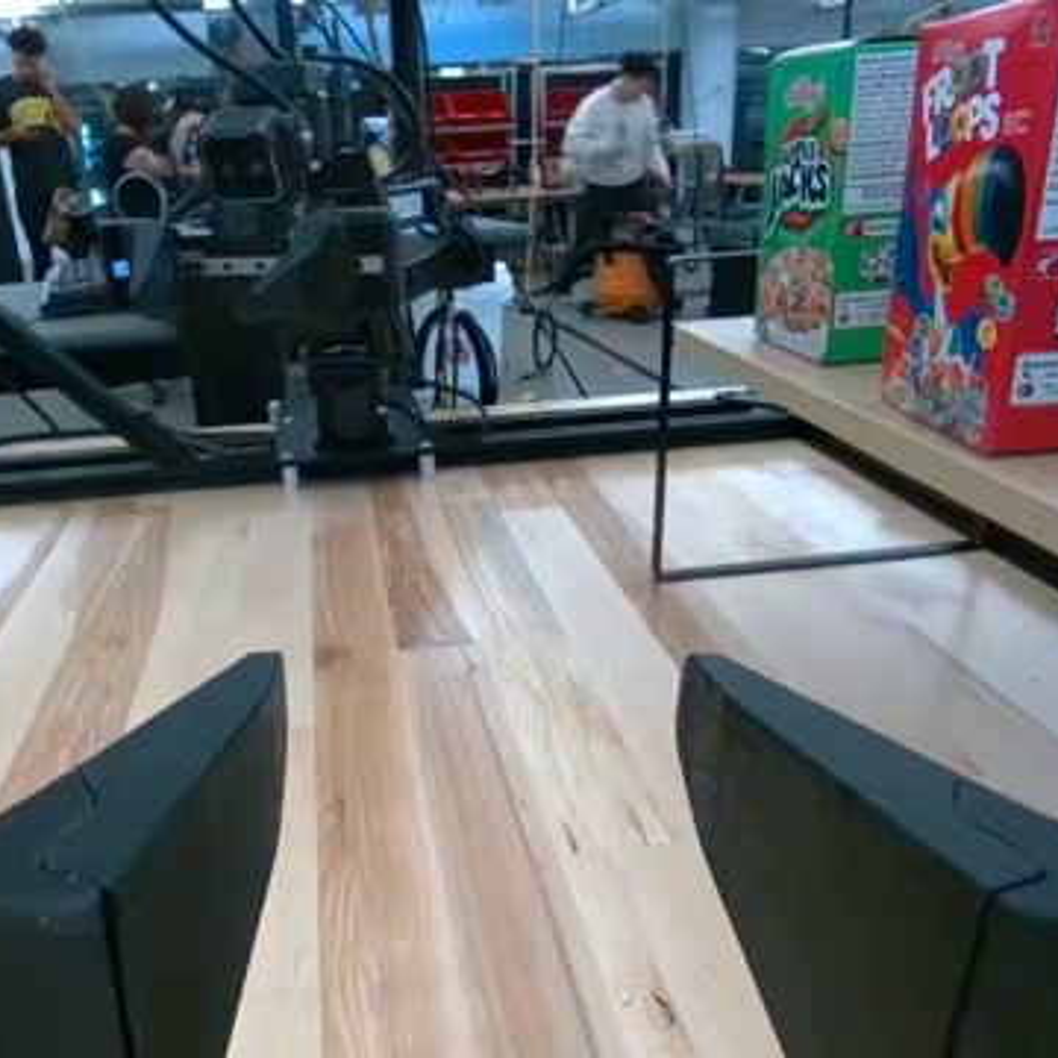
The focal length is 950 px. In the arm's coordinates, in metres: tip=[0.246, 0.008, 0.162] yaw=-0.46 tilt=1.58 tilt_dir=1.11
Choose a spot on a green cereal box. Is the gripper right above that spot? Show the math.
Green cereal box: pixel (841, 92)
Where the gripper would land: below the picture
Error right in the picture ≈ 0.164 m
Error up in the picture ≈ 0.302 m
Picture right, in the arm's axes = (cos(yaw), sin(yaw)) = (cos(-0.46), sin(-0.46)) = (0.896, -0.444)
Picture up, in the arm's axes = (-sin(yaw), cos(yaw)) = (0.444, 0.896)
Move = error right * picture right + error up * picture up = 0.164 * (0.896, -0.444) + 0.302 * (0.444, 0.896) = (0.281, 0.198) m
Goal = tip + move = (0.246, 0.008) + (0.281, 0.198) = (0.527, 0.206) m
Length of the move = sqrt(0.281^2 + 0.198^2) = 0.344 m
Lined up (within 0.02 m)? 0.344 >= 0.02, so no
